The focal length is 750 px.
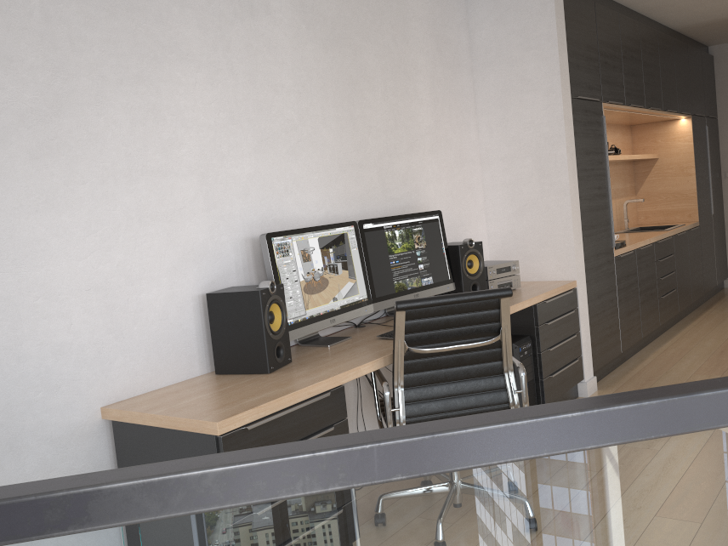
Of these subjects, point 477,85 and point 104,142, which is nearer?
point 104,142

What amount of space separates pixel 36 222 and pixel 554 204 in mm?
3197

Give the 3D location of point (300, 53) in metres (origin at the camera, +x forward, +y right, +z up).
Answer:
(3.57, -0.30, 1.05)

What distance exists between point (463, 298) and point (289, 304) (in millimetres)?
779

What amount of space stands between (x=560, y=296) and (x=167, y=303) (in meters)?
2.48

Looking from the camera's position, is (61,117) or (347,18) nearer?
(61,117)

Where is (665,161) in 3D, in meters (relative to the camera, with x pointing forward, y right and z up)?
(7.47, 3.03, 1.12)

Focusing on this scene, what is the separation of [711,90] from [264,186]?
6476 mm

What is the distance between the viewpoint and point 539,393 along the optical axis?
429cm

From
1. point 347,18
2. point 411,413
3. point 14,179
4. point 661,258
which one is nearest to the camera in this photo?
point 14,179

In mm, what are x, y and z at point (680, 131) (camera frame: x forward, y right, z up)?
(7347, 3133, 1400)

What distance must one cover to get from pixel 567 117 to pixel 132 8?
2.83 metres

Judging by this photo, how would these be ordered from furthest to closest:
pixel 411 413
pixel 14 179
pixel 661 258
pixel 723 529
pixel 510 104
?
pixel 661 258 → pixel 510 104 → pixel 411 413 → pixel 14 179 → pixel 723 529

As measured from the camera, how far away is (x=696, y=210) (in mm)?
7370

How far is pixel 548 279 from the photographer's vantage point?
4.83 meters

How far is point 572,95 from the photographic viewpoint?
475 cm

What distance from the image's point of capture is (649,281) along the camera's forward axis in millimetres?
5963

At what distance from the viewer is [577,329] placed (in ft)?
15.5

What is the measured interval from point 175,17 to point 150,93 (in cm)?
35

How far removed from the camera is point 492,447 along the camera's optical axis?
888 millimetres

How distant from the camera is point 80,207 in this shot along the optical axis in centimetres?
263

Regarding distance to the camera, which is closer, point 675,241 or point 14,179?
point 14,179

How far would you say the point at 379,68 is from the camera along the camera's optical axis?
161 inches
